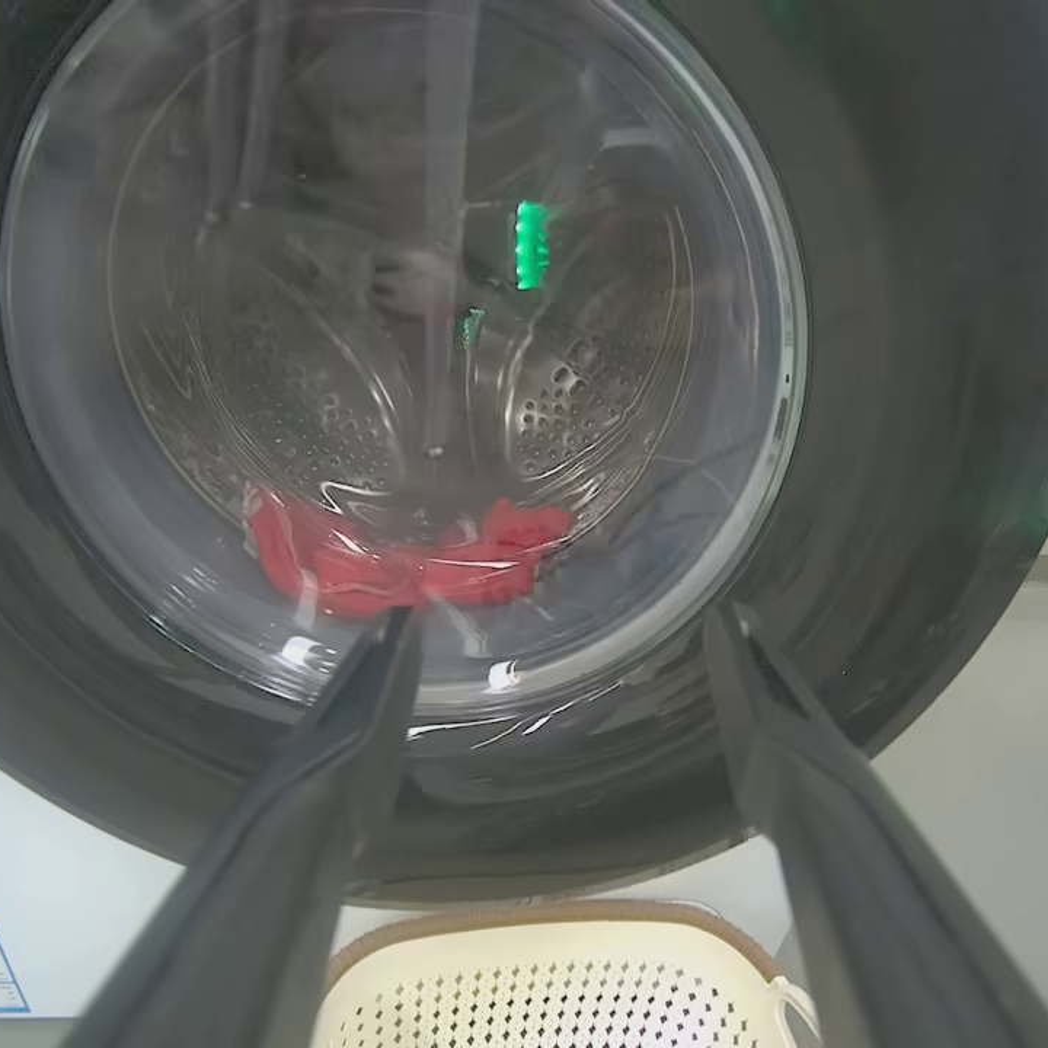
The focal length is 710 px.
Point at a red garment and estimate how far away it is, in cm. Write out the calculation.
Pixel: (475, 572)
Endpoints: (255, 548), (536, 564)
Size in the image = √((536 − 255)² + (564 − 548)²) = 281 px
Actual size ≈ 14.8 cm
Distance = focal length × actual size / size in the image = 710 × 14.8 / 281 = 37.4 cm
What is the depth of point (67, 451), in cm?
29.7
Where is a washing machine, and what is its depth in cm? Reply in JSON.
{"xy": [221, 322], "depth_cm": 31.8}
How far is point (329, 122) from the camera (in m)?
0.28
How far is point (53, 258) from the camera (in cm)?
26.5
